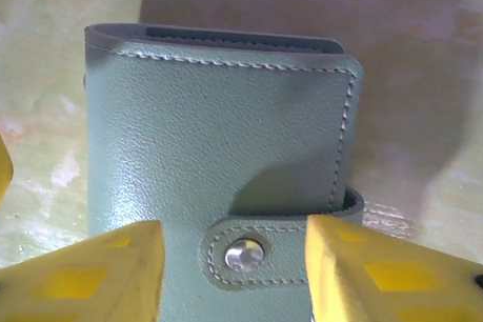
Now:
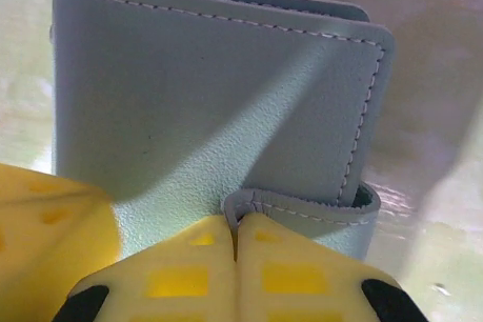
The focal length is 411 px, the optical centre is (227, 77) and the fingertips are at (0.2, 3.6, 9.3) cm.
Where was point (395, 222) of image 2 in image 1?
[375, 220]
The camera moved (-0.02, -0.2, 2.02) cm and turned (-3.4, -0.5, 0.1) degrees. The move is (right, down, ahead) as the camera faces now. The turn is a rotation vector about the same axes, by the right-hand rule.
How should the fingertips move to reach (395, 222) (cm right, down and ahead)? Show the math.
Match in image 1: (375, 220)
Lens distortion: small
Corrected for the turn = (375, 220) rotated by (3.4, 0.5, -0.1) degrees = (377, 193)
Disparity in y = 193 - 222 = -29 px
Pixels from centre = 193 - 77 = 116 px
Depth = (focal length * move down - pixels from centre * move ahead) / disparity = (411 * (-0.2) - 116 * 2.02) / (-29) = (-82.2 - 234.32) / (-29) = -316.52 / (-29) = 10.9 cm
Right of the camera = (x - centre x) * depth / focal length = (395 - 227) * 10.9 / 411 = 4.5 cm
Down from the camera = (y - centre y) * depth / focal length = (222 - 77) * 10.9 / 411 = 3.8 cm
From the fingertips = (right, down, depth) - fingertips = (4.5, 3.8, 10.9) - (0.2, 3.6, 9.3) = (4.3, 0.2, 1.6) cm
Between the fingers? maybe
